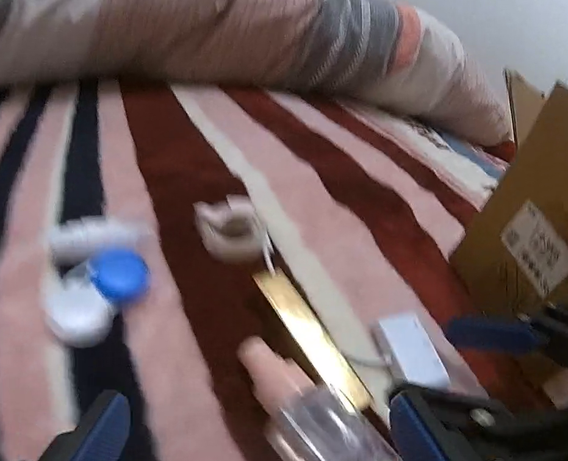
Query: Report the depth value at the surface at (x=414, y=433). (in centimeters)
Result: Around 9.1 centimeters.
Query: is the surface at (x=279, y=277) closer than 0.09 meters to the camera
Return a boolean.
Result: False
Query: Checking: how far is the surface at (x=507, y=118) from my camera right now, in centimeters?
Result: Around 73.9 centimeters.
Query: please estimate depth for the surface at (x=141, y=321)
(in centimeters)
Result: Around 17.5 centimeters.
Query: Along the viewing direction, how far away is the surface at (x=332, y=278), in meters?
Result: Around 0.240 meters.
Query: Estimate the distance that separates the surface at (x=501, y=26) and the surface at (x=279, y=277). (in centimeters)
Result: Around 257.2 centimeters.
